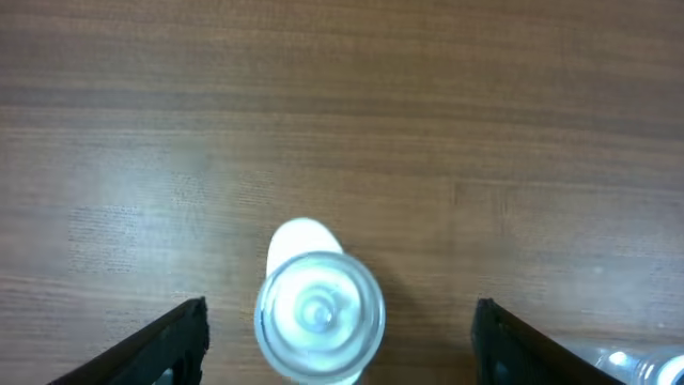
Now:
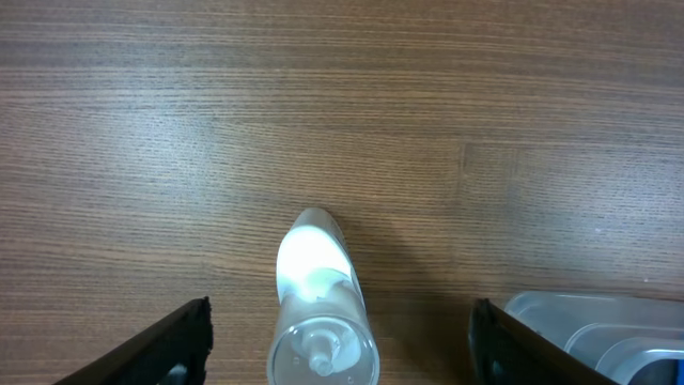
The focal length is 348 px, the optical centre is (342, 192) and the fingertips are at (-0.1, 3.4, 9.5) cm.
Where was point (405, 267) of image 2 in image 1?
[403, 310]
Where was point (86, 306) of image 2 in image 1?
[39, 356]
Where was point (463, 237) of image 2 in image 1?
[461, 277]
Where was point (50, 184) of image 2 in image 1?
[33, 216]
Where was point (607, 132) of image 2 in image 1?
[586, 174]
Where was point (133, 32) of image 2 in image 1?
[143, 81]
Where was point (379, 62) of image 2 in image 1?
[368, 110]
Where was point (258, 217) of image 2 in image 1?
[246, 254]
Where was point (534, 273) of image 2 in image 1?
[542, 317]
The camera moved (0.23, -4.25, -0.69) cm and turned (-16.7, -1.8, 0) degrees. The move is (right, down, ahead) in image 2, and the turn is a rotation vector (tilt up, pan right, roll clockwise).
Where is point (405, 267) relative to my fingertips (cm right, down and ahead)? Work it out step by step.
Same point in image 1: (403, 310)
Lens distortion: small
Corrected for the turn = (403, 310) rotated by (16.7, 1.8, 0) degrees = (411, 205)
Parallax in y = 205 - 267 = -62 px
Pixels from centre = 205 - 192 = 13 px
Depth = (focal length · move down - pixels from centre · move ahead) / parallax = (348 · (-4.25) - 13 · (-0.69)) / (-62) = (-1479 - (-8.97)) / (-62) = -1470.03 / (-62) = 23.7 cm
Right of the camera = (x - centre x) · depth / focal length = (405 - 342) · 23.7 / 348 = 4.3 cm
Down from the camera = (y - centre y) · depth / focal length = (267 - 192) · 23.7 / 348 = 5.1 cm
From the fingertips = (right, down, depth) - fingertips = (4.3, 5.1, 23.7) - (-0.1, 3.4, 9.5) = (4.4, 1.7, 14.2) cm
Between the fingers? no
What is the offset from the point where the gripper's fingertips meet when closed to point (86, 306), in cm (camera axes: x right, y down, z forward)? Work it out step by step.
Same point in image 1: (39, 356)
Lens distortion: small
Corrected for the turn = (39, 356) rotated by (16.7, 1.8, 0) degrees = (82, 242)
Parallax in y = 242 - 306 = -64 px
Pixels from centre = 242 - 192 = 50 px
Depth = (focal length · move down - pixels from centre · move ahead) / parallax = (348 · (-4.25) - 50 · (-0.69)) / (-64) = (-1479 - (-34.5)) / (-64) = -1444.5 / (-64) = 22.6 cm
Right of the camera ≈ -16.9 cm
Down from the camera ≈ 7.5 cm
From the fingertips = (right, down, depth) - fingertips = (-16.9, 7.5, 22.6) - (-0.1, 3.4, 9.5) = (-16.8, 4.1, 13.1) cm
Between the fingers? no
